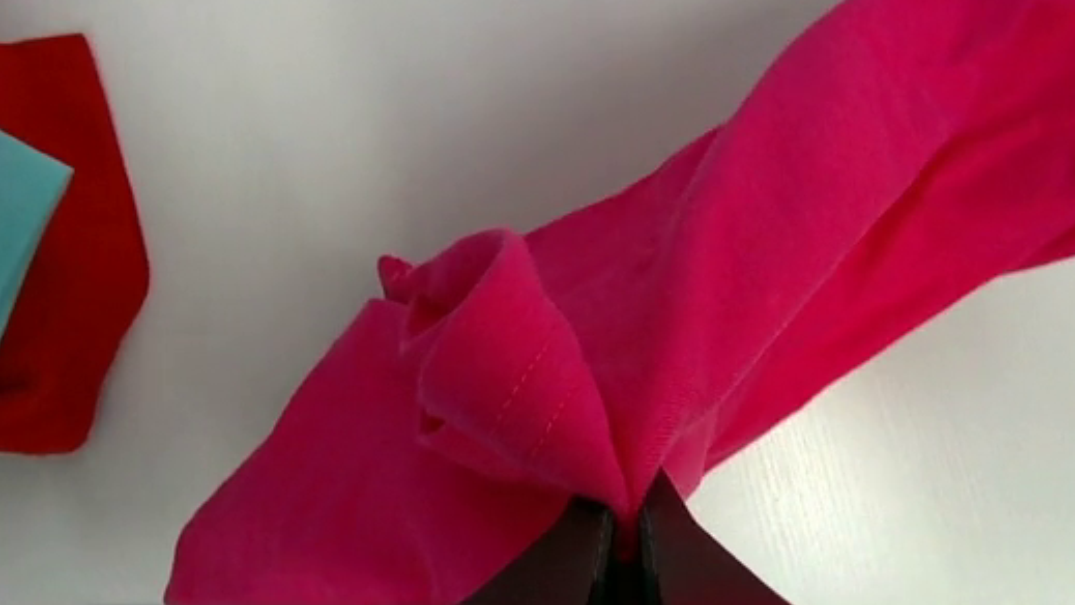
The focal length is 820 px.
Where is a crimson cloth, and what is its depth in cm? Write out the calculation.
Pixel: (38, 88)
Opposite edges: (62, 36), (62, 450)
Size in pixels = 450 - 36 = 414 px
Real size ≈ 15.5 cm
Depth = focal length * real size / size in pixels = 820 * 15.5 / 414 = 30.7 cm
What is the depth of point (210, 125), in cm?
32.2
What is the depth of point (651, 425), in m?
0.143
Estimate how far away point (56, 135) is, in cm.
29.6
